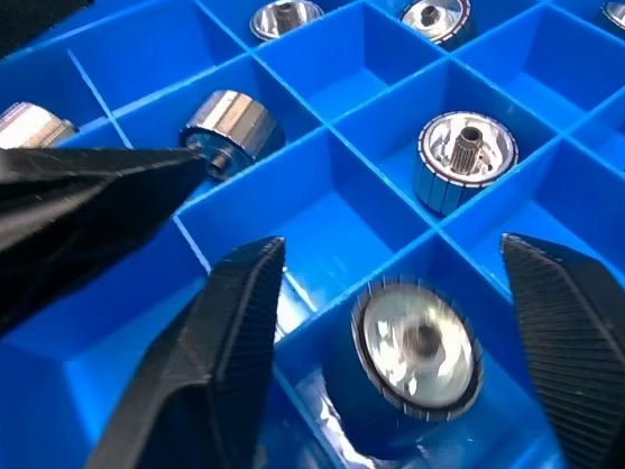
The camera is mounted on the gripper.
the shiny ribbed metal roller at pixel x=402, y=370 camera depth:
0.10 metres
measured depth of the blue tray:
0.21 metres
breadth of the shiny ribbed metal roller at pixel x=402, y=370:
0.04 metres
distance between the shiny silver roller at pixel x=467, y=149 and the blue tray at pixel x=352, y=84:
0.08 metres
